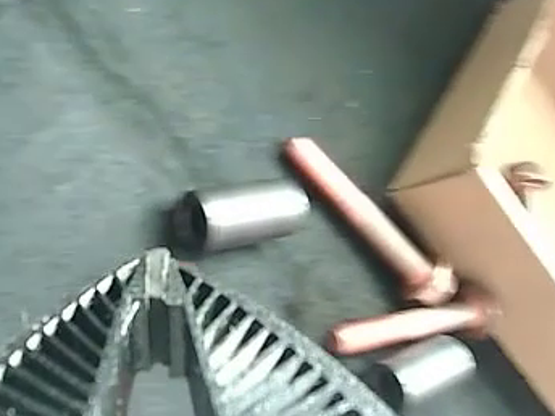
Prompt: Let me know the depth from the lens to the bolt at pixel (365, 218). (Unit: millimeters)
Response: Maybe 237 millimeters.

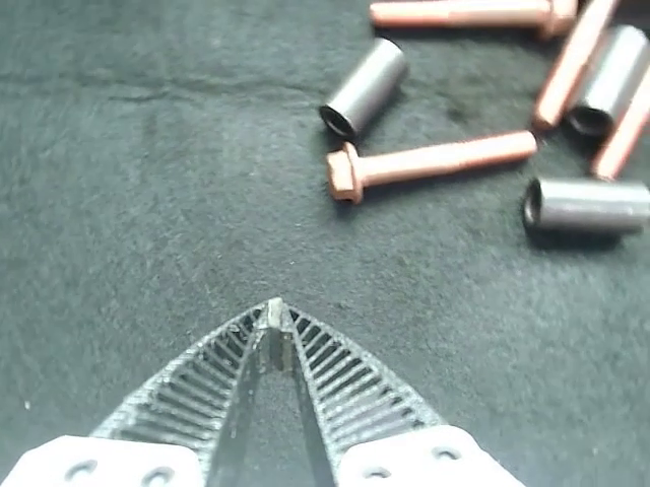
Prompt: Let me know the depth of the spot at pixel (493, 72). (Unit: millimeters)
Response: Maybe 174 millimeters.

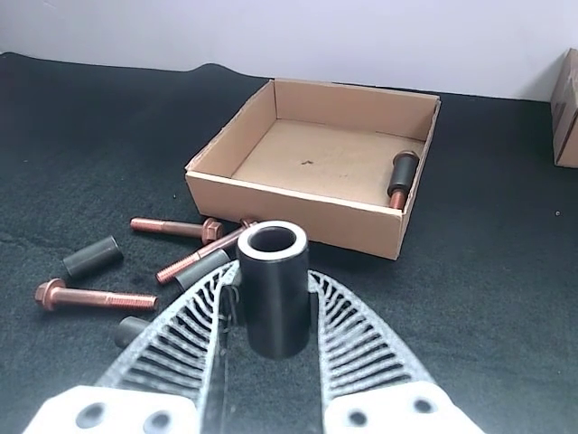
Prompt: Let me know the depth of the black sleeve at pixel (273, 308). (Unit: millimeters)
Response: Maybe 116 millimeters.

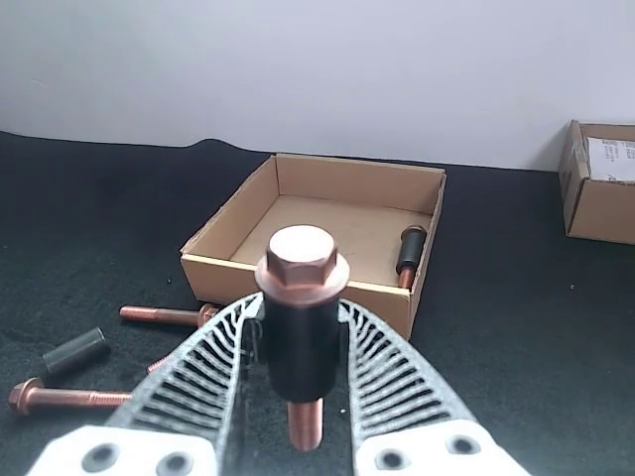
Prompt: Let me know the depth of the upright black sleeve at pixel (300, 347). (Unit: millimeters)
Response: Maybe 115 millimeters.

